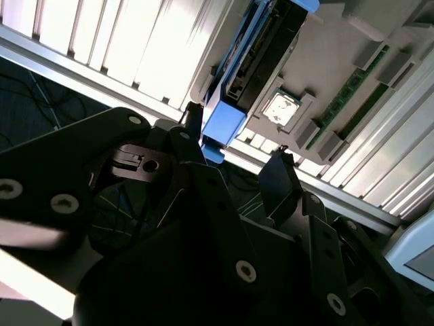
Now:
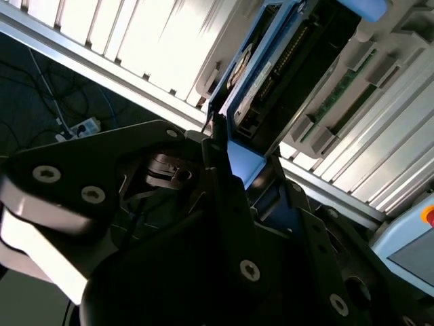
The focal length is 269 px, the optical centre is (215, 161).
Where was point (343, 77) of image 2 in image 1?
[351, 76]
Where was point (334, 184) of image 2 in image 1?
[344, 189]
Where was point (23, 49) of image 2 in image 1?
hidden
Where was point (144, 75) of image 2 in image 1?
[134, 83]
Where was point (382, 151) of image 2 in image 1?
[394, 154]
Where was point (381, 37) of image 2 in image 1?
[393, 32]
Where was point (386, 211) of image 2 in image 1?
[401, 215]
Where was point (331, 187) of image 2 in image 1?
[340, 192]
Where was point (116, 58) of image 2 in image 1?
[102, 66]
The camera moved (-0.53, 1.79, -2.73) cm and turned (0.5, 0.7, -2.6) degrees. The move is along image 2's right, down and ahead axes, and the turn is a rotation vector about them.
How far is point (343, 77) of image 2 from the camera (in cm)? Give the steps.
Same point in image 1: (351, 76)
Lens distortion: small
Without the rotation = (351, 76) rotated by (-0.5, -0.7, 2.6) degrees = (350, 85)
Parallax in y = 85 − 77 = 8 px, too small to triangulate
Depth ≈ 33.2 cm
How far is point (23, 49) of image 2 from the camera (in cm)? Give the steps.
Same point in image 1: hidden, so can't triangulate
Depth ≈ 109.1 cm
